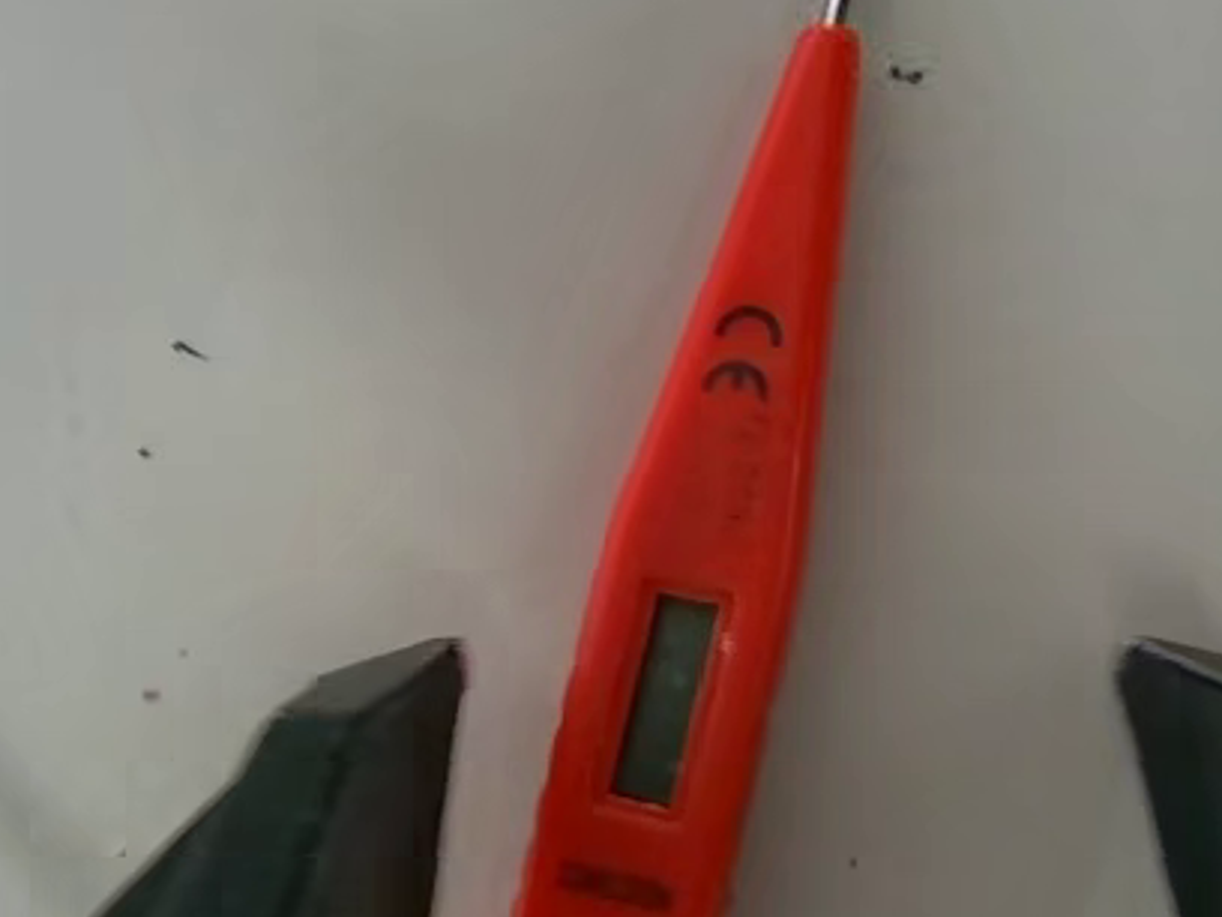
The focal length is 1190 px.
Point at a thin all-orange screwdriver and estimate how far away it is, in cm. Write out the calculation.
Position in the image: (687, 651)
Edge pixels: (607, 543), (799, 589)
Apparent size = sqrt((799 - 607)**2 + (589 - 543)**2) = 197 px
Actual size ~ 1.6 cm
Distance = focal length * actual size / apparent size = 1190 * 1.6 / 197 = 9.7 cm
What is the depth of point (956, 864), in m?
0.10
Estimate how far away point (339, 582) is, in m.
0.10
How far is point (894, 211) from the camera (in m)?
0.10
